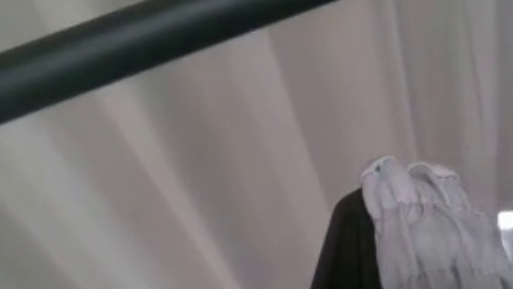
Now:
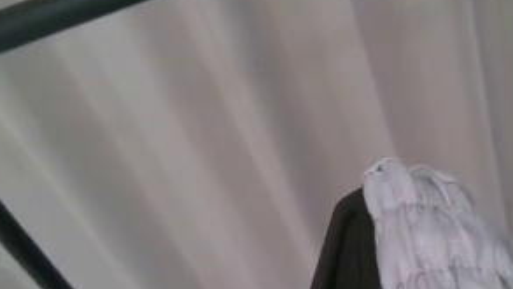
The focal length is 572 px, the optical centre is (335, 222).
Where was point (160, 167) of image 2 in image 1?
[32, 188]
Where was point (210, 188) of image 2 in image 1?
[98, 207]
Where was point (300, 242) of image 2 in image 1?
[208, 255]
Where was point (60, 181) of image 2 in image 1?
out of view
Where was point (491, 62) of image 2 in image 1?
[411, 54]
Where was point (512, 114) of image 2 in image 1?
[433, 108]
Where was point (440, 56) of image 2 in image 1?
[356, 50]
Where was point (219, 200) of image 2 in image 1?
[110, 219]
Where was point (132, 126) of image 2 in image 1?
out of view
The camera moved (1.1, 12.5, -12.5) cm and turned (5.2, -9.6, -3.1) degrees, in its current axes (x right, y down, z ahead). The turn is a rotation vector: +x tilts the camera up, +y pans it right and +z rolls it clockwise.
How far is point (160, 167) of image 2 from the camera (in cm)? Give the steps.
Same point in image 1: (32, 188)
Lens distortion: small
Without the rotation = (32, 188) rotated by (-5.2, 9.6, 3.1) degrees = (147, 228)
Shift in y = 228 - 167 = 61 px
Pixels from centre = 228 - 222 = 6 px
Depth = (focal length * move down - pixels from centre * move ahead) / shift = (572 * 12.5 - 6 * (-12.5)) / 61 = (7150 - (-75)) / 61 = 7225 / 61 = 118.4 cm
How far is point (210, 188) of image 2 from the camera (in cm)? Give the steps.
Same point in image 1: (98, 207)
Lens distortion: small
Without the rotation = (98, 207) rotated by (-5.2, 9.6, 3.1) degrees = (204, 249)
Shift in y = 249 - 188 = 61 px
Pixels from centre = 249 - 222 = 27 px
Depth = (focal length * move down - pixels from centre * move ahead) / shift = (572 * 12.5 - 27 * (-12.5)) / 61 = (7150 - (-337.5)) / 61 = 7487.5 / 61 = 122.7 cm
